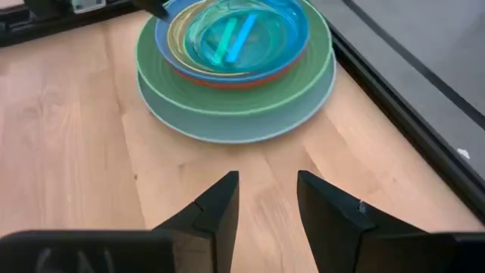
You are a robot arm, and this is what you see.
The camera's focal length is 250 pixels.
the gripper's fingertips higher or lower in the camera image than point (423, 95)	lower
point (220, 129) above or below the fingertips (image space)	above
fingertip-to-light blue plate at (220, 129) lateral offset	left by 4cm
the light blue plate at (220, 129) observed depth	27cm
